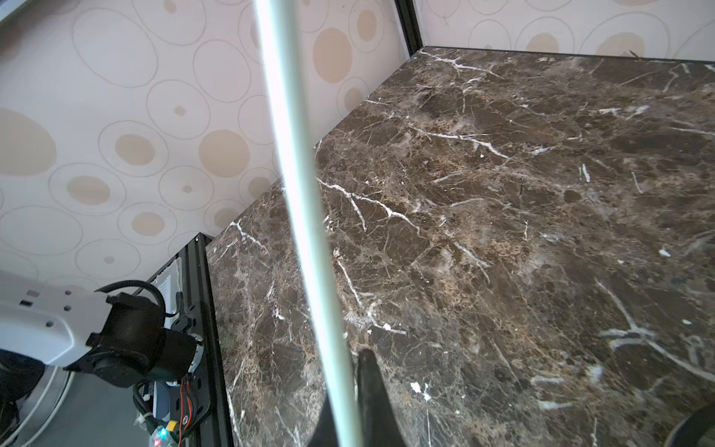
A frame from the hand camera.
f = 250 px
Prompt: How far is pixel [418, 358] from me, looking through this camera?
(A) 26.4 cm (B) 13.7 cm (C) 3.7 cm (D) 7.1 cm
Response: A

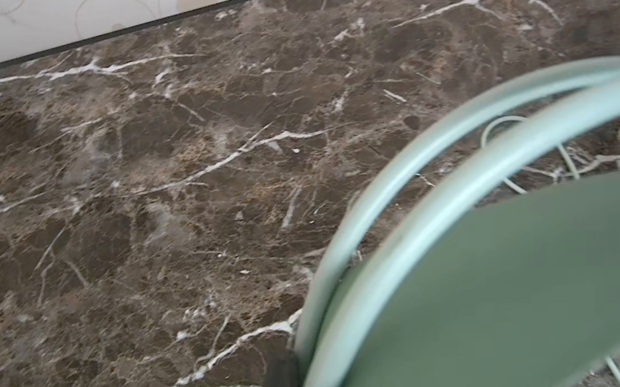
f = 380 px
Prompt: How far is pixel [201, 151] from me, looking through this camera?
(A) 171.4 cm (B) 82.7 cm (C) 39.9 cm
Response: C

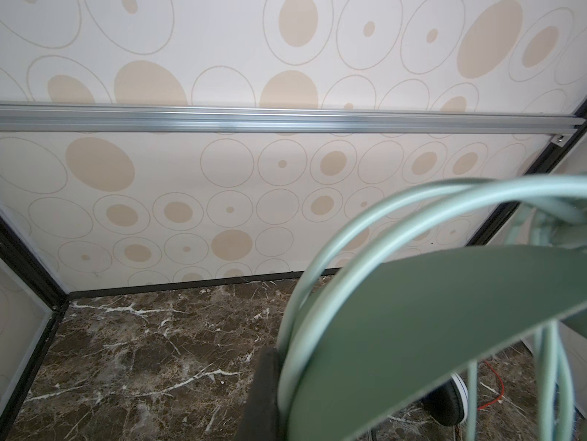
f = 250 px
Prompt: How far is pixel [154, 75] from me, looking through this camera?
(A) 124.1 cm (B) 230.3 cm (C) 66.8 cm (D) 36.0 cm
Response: D

